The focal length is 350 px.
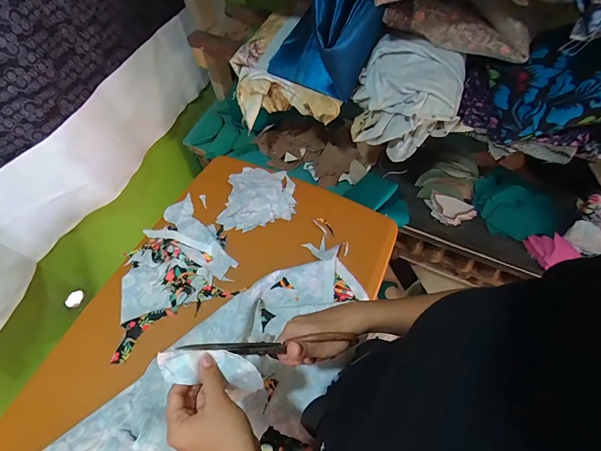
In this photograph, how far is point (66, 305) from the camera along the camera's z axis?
96.0cm

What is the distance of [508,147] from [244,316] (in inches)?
21.74

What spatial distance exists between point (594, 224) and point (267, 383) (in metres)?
0.73

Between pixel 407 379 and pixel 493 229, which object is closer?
pixel 407 379

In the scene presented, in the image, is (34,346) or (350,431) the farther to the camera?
(34,346)

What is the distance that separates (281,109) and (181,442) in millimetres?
642

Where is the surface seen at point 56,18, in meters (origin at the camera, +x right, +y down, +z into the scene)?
(-0.452, -0.384, 0.642)

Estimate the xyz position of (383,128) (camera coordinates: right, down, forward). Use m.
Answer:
(0.162, -0.189, 0.676)

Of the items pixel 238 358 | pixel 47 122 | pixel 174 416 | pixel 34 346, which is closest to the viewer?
pixel 174 416

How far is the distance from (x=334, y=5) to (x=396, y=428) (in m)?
0.65

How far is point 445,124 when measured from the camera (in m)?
0.64

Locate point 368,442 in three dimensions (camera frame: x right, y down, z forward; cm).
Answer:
(8.3, 26.8, 42.8)

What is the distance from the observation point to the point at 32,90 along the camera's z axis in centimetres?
63.9

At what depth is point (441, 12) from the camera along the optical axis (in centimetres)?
57.7

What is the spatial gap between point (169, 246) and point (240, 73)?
392 millimetres

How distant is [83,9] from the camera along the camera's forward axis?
2.240ft

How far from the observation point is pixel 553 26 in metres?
0.63

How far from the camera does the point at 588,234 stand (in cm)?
72.9

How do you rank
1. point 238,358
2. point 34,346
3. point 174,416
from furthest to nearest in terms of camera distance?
point 34,346 → point 238,358 → point 174,416

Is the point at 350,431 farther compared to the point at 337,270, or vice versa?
the point at 337,270

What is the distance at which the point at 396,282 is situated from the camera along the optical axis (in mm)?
1418

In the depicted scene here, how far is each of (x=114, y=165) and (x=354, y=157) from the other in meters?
0.61

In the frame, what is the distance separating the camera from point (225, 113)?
1.04 metres
